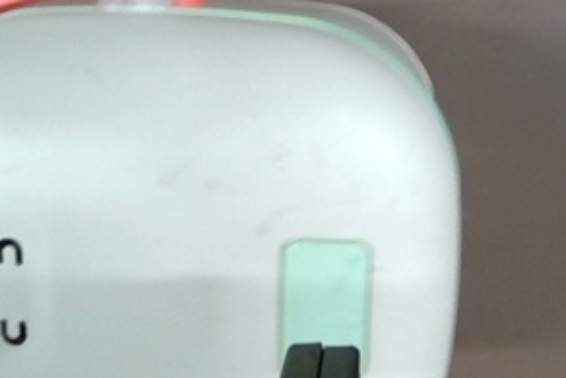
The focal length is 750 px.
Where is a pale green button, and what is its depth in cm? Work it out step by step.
Pixel: (328, 295)
Edges: (280, 297), (371, 301)
Size in the image = √((371 − 280)² + (301 − 297)²) = 91 px
Physical size ≈ 2.7 cm
Depth = focal length × physical size / size in the image = 750 × 2.7 / 91 = 22.3 cm
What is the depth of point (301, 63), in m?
0.21
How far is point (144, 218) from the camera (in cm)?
21.4
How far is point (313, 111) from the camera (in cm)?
21.0
